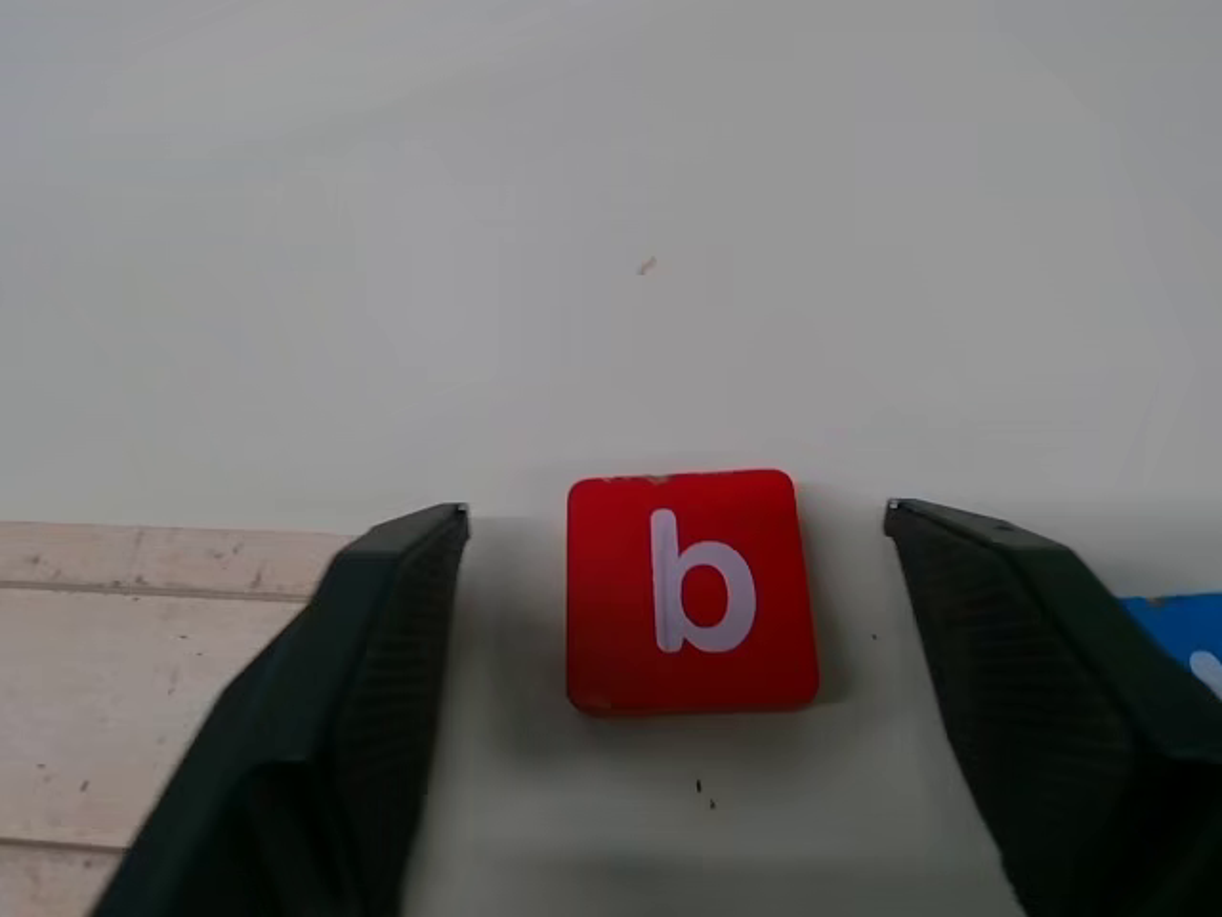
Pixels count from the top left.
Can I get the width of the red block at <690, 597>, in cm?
3.3 cm
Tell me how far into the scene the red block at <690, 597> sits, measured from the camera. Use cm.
10.4 cm
